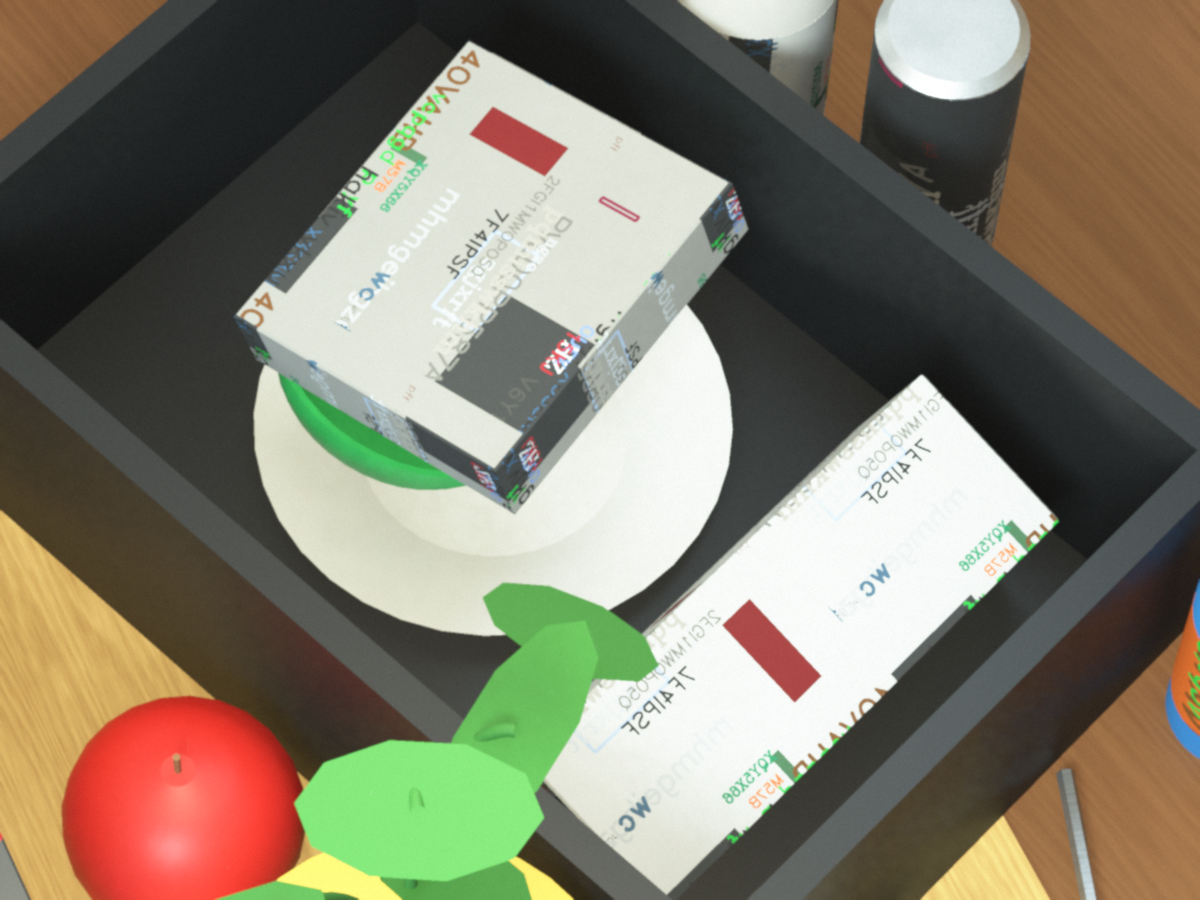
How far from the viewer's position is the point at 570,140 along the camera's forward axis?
1.60 meters

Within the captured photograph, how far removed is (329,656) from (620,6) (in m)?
0.27

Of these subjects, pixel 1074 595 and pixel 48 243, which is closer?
pixel 1074 595

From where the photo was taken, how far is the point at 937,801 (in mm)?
1521

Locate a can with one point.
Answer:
[948,100]

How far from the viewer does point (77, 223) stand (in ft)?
5.40

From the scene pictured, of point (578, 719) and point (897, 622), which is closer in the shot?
point (578, 719)

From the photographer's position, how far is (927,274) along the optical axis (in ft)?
5.24

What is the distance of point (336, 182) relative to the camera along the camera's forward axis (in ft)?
5.65

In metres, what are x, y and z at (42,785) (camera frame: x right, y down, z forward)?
(-0.190, 0.114, 1.607)

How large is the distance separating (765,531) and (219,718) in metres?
0.19

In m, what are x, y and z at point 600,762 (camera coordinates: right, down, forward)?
(0.000, 0.101, 1.524)

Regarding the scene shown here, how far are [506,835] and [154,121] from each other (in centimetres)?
53.1

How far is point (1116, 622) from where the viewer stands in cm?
155.5

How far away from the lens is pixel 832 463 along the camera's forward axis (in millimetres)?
1572

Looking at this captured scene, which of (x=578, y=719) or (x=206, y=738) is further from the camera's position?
(x=206, y=738)

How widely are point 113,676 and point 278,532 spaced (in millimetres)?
78

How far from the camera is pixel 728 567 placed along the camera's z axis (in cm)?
155.3
